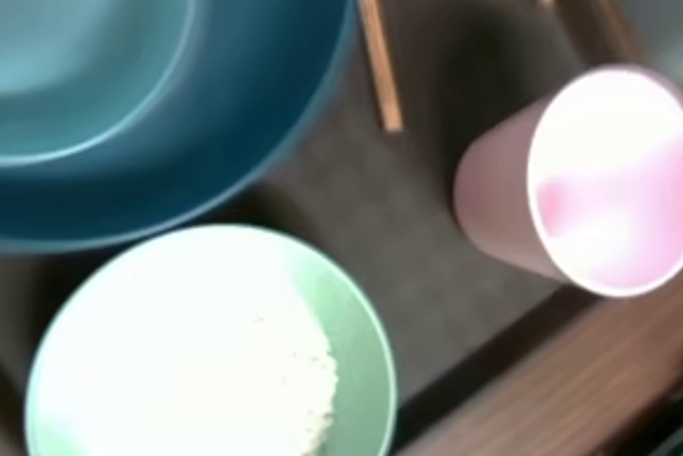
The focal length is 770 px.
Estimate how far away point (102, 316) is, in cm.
25.1
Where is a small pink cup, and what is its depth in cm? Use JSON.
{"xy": [585, 177], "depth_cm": 32.0}
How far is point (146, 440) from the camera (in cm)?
27.2
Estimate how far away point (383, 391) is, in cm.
27.3
